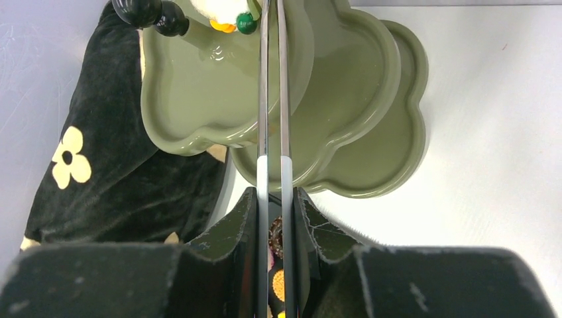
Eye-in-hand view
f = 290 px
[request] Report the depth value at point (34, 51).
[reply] 52 centimetres.
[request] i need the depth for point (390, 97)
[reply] 26 centimetres.
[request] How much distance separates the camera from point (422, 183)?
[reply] 35 centimetres.
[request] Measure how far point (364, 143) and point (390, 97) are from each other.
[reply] 14 centimetres.
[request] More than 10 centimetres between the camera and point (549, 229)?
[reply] Yes.
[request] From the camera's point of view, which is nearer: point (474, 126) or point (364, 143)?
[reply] Point (474, 126).
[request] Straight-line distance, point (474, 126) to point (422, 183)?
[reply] 9 centimetres.
